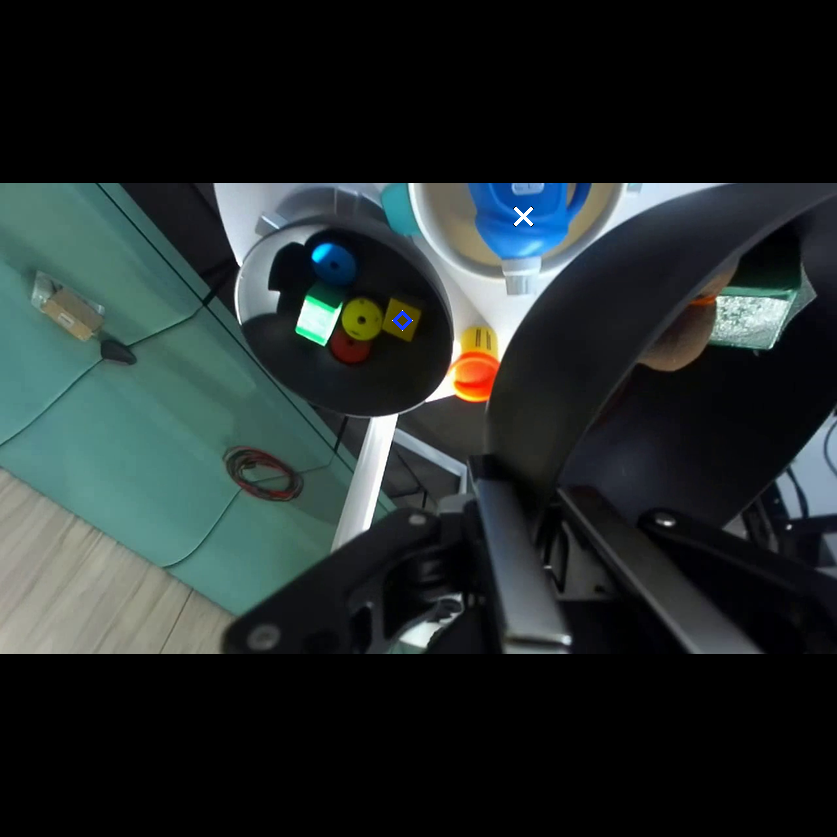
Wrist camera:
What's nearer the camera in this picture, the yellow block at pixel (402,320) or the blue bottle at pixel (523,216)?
The nearer one is the blue bottle.
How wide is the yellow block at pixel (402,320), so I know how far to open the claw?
28 millimetres wide.
